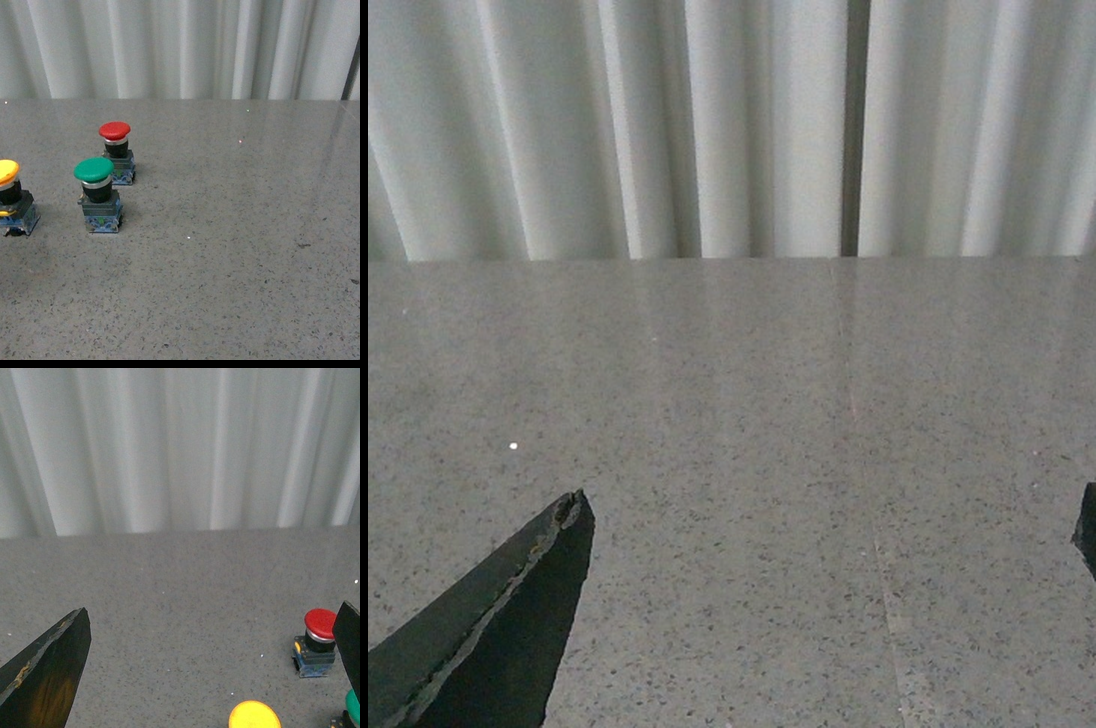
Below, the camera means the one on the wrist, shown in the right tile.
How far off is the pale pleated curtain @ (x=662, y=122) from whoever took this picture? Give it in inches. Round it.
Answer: 26 inches
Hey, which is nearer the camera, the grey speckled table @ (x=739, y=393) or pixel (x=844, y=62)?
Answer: the grey speckled table @ (x=739, y=393)
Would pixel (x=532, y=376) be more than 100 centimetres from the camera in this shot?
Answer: no
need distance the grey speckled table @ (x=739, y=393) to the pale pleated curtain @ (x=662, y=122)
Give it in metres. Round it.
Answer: 0.37 metres
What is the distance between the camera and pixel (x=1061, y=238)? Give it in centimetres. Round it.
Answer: 68 centimetres
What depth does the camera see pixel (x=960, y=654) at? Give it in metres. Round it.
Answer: 0.25 metres
